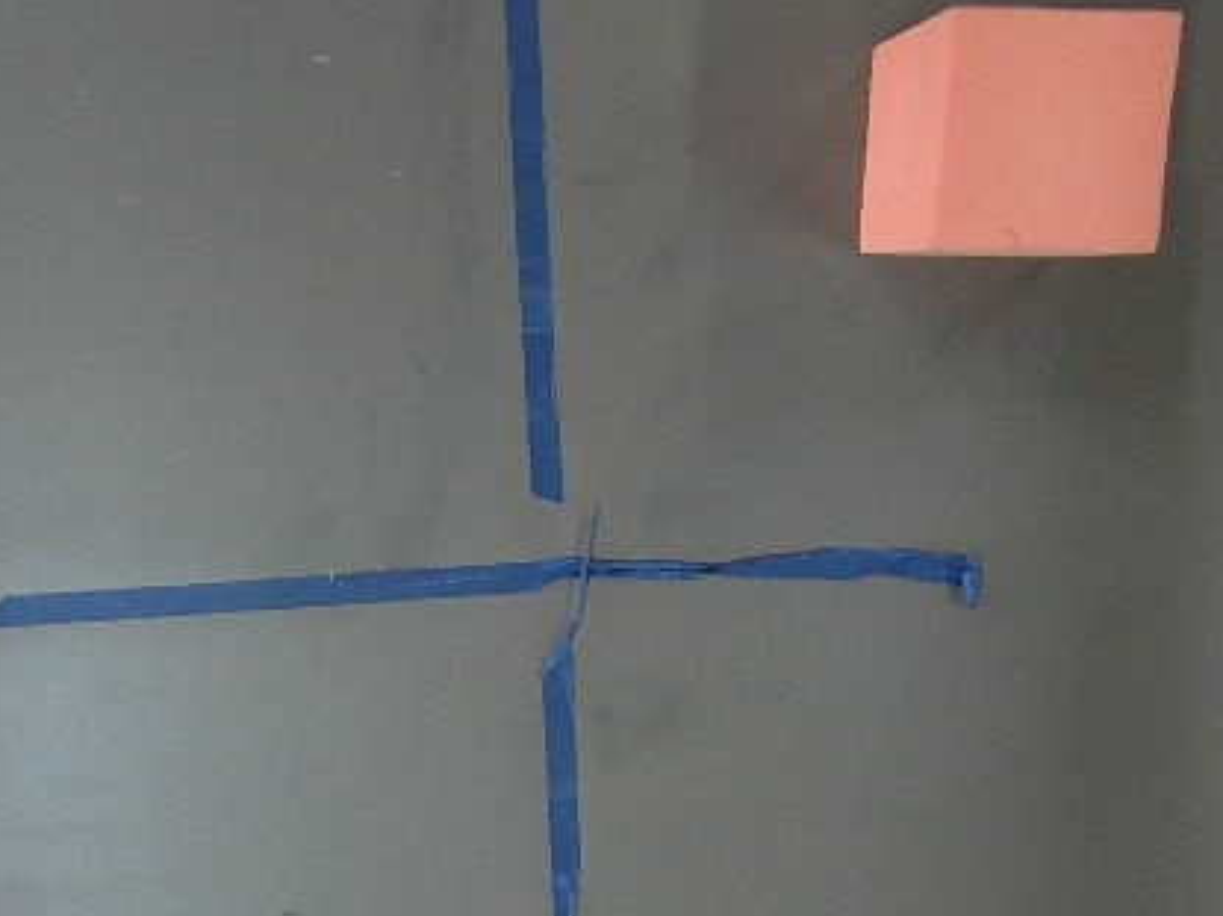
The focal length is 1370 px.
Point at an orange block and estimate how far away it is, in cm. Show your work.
Position in the image: (1024, 136)
Opposite edges: (866, 129), (1169, 135)
Size in pixels = √((1169 − 866)² + (135 − 129)²) = 303 px
Physical size ≈ 8.1 cm
Depth = focal length × physical size ÷ size in pixels = 1370 × 8.1 ÷ 303 = 36.6 cm
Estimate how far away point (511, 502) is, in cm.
42.9
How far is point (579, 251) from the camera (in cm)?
41.4
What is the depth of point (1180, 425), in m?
0.425
